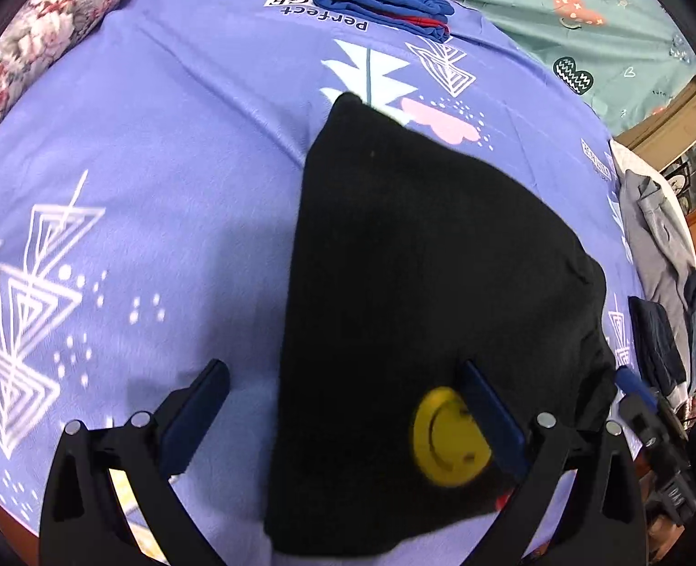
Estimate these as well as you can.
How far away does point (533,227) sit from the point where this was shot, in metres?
About 0.155 m.
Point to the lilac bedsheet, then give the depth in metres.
(159,196), 0.131 m
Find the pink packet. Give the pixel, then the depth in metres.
Not visible.
